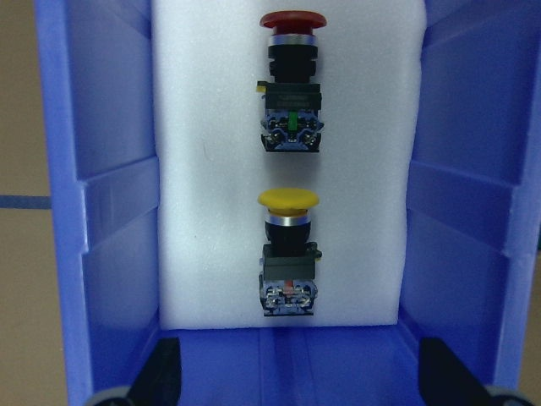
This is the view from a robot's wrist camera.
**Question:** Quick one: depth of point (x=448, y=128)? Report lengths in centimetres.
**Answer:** The distance between the lens and point (x=448, y=128) is 21.8cm.

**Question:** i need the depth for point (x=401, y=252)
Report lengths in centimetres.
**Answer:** Measured from the camera, point (x=401, y=252) is 27.5cm away.

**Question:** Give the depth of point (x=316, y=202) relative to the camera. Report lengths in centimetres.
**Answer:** The camera is separated from point (x=316, y=202) by 23.7cm.

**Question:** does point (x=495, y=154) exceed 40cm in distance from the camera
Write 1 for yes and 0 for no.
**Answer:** 0

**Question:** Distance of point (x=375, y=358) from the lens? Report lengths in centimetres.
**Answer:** The depth of point (x=375, y=358) is 25.3cm.

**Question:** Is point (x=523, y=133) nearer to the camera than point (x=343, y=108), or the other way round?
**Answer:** The nearer to the camera, of point (x=343, y=108) and point (x=523, y=133), is point (x=523, y=133).

